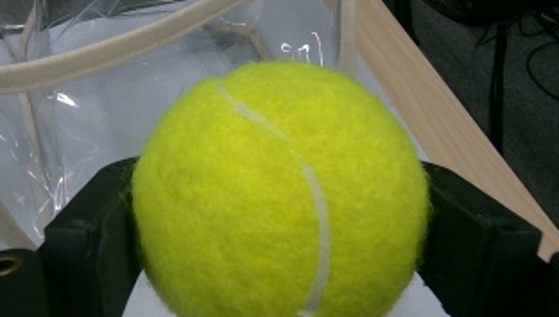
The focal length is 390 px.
The real-world distance between pixel (384, 235) and the ball at pixel (282, 206) is approximately 0.020 meters.
The ball at pixel (282, 206) sits 0.067 meters from the camera.
Pixel (40, 74) and pixel (197, 239) are 0.091 meters apart.
Seen from the camera, pixel (479, 2) lies further off than pixel (384, 235) by about 1.424 meters.
